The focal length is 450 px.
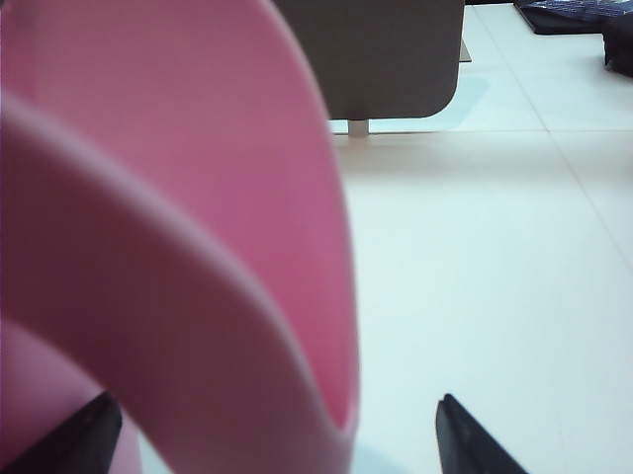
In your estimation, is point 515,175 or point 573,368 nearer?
point 573,368

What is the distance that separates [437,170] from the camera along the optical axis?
43.4cm

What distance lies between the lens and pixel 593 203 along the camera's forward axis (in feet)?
1.201

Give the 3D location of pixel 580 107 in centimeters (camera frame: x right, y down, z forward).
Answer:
(30.1, -15.0, 52.7)

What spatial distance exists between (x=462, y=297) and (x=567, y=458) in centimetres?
10.9

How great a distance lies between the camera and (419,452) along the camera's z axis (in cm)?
21.3

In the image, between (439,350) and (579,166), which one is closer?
(439,350)

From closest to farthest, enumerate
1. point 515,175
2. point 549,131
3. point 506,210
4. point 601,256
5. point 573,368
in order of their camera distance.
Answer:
point 573,368 < point 601,256 < point 506,210 < point 515,175 < point 549,131

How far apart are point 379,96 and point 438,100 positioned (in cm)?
6.1

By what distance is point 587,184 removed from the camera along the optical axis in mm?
391

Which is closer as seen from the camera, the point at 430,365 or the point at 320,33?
the point at 430,365

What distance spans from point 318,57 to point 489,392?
1.151ft

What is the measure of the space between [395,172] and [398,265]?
141mm

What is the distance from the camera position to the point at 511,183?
40.2cm

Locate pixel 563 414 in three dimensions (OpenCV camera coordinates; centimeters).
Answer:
(11.9, 8.8, 22.2)

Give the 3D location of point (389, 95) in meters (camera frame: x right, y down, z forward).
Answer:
(0.070, -0.147, 0.470)

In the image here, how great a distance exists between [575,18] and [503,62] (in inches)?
9.98

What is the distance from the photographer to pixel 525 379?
0.786 ft

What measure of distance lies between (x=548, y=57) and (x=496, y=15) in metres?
0.329

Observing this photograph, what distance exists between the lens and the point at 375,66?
452 millimetres

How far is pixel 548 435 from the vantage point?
0.214 m

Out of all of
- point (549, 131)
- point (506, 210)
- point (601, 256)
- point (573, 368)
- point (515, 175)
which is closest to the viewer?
point (573, 368)

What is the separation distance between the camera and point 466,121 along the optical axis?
1.708 ft
